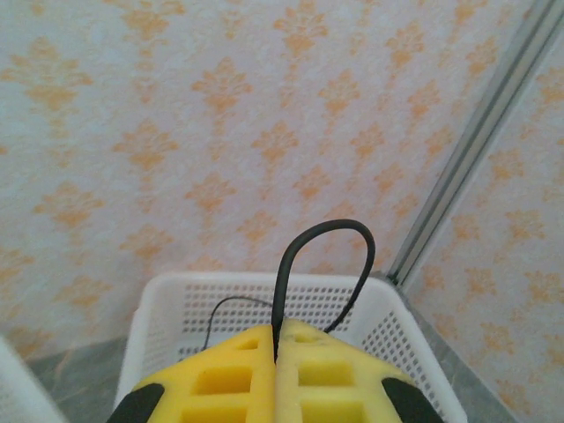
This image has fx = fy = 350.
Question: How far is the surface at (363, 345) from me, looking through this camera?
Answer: 20.4 inches.

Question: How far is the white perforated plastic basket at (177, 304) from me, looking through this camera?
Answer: 17.8 inches.

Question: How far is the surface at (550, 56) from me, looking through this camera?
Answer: 18.2 inches.

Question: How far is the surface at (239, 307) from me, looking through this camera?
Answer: 19.0 inches.

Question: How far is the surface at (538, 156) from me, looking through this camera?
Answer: 19.2 inches.

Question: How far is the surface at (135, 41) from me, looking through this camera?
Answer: 11.0 inches.

